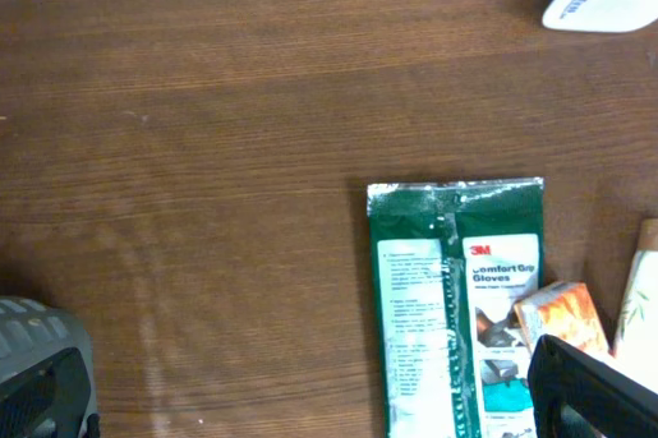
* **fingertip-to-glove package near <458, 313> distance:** 0.263 m
